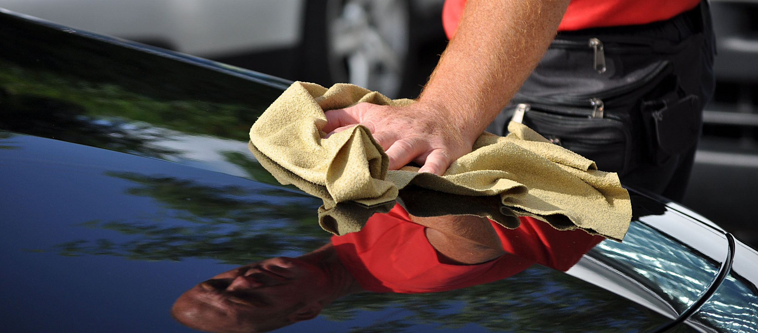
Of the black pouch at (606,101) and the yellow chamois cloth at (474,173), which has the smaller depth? yellow chamois cloth
